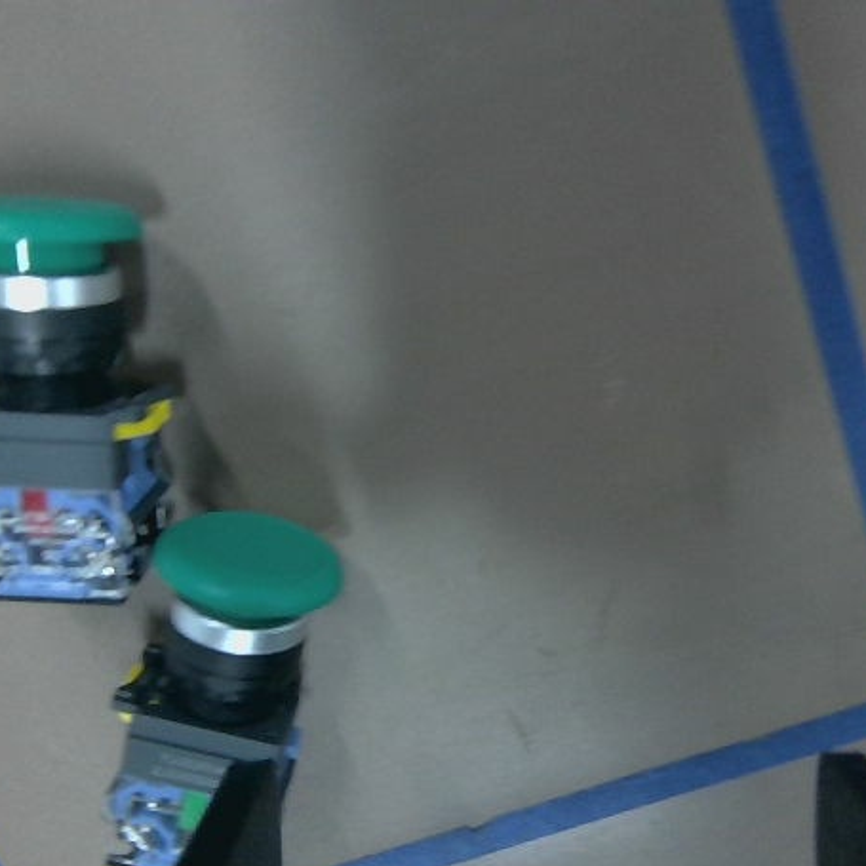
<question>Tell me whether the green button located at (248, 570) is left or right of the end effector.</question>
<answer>left</answer>
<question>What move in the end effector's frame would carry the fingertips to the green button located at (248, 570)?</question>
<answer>left: 2.3 inches, up: 1.3 inches, forward: 0.8 inches</answer>
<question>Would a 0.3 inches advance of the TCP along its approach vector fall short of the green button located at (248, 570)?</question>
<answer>yes</answer>
